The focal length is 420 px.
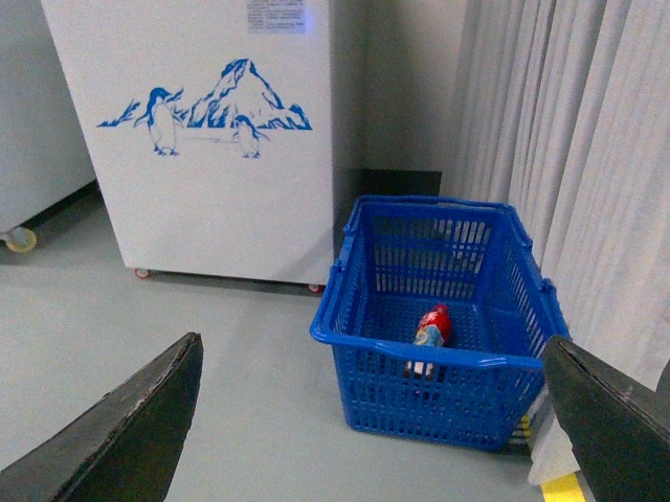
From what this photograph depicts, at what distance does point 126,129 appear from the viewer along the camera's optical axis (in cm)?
79.7

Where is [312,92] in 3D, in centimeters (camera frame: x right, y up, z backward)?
(-3.9, 28.0, -71.1)

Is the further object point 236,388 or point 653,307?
point 236,388

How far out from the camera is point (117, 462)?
6.8 cm

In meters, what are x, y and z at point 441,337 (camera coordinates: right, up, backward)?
(0.198, -0.152, -0.780)

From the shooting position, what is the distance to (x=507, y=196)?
34.52 inches

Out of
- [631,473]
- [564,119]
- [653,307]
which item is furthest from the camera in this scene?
[564,119]

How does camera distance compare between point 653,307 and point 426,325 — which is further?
point 426,325

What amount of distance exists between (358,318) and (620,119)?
52.2 cm

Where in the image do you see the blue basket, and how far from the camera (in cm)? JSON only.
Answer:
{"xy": [439, 404], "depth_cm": 60.9}

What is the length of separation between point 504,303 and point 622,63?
422mm

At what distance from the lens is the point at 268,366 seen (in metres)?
0.805

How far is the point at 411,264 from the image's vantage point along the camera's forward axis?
90.3 centimetres

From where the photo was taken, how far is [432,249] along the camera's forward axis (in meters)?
0.873

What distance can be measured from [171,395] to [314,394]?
0.710 m

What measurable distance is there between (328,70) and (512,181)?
1.370 ft

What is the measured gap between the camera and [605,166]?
1.604 ft

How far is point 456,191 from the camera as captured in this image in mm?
1148
